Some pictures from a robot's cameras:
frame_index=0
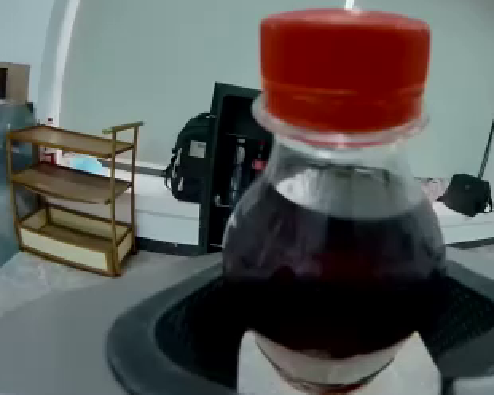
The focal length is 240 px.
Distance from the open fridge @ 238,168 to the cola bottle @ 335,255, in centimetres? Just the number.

105.3

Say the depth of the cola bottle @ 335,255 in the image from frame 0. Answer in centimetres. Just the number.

6.9

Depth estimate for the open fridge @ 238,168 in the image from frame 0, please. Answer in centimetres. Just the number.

110.9

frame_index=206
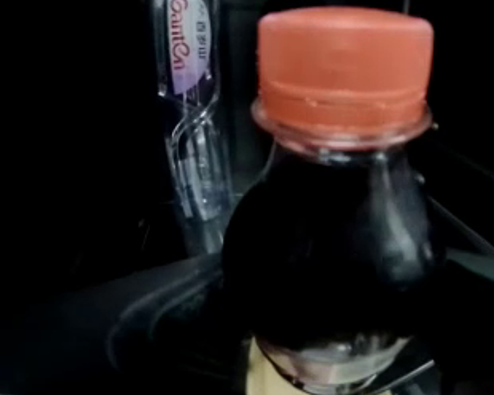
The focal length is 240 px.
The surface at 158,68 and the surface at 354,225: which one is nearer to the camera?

surface at 354,225

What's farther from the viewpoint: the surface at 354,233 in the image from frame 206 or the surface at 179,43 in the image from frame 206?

surface at 179,43 in the image from frame 206

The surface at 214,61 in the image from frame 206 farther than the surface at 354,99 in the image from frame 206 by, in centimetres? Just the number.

12.0

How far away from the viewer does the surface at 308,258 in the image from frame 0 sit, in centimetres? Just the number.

7.2

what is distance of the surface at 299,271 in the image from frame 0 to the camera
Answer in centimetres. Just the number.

7.4

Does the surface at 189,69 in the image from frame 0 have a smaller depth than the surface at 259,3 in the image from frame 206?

no

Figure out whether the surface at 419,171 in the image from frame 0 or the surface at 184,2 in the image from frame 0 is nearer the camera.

surface at 184,2 in the image from frame 0

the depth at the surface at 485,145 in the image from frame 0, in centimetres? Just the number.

152.0

